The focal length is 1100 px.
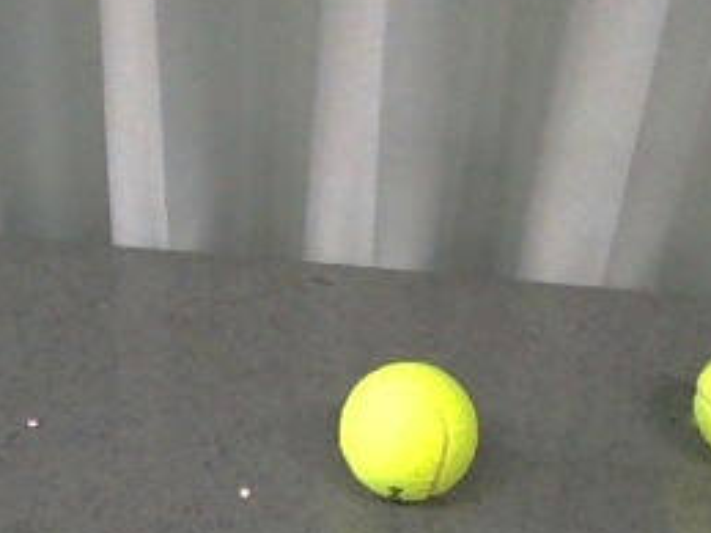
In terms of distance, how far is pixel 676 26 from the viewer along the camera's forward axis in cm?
67.5

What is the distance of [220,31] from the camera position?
69.2cm

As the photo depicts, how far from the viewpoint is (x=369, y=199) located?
28.84 inches

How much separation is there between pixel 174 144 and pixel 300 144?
0.083 meters

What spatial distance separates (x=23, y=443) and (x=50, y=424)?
21mm

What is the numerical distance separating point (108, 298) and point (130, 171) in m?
0.093

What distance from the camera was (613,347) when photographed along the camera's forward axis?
0.692m

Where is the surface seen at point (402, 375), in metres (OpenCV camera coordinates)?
(0.022, 0.052, 0.527)

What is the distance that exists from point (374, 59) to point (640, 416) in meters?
0.266

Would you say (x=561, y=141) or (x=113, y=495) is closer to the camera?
(x=113, y=495)

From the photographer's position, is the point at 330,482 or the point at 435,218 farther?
the point at 435,218

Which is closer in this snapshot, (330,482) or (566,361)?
(330,482)

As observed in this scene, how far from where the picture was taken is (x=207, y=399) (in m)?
0.596

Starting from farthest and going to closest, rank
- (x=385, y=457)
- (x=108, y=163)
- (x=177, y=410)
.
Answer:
(x=108, y=163), (x=177, y=410), (x=385, y=457)

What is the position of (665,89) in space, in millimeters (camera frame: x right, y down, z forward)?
(189, -107, 694)

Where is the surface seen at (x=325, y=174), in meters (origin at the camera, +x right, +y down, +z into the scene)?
(-0.021, -0.060, 0.733)

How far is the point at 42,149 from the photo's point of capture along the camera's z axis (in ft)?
2.442

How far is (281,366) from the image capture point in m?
0.633

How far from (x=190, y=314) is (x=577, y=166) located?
265mm

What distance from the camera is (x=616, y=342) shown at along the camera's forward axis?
69.9cm

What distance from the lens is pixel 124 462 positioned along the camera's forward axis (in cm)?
54.0

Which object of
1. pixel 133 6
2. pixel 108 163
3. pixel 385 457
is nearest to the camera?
pixel 385 457

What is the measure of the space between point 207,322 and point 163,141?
0.125 meters
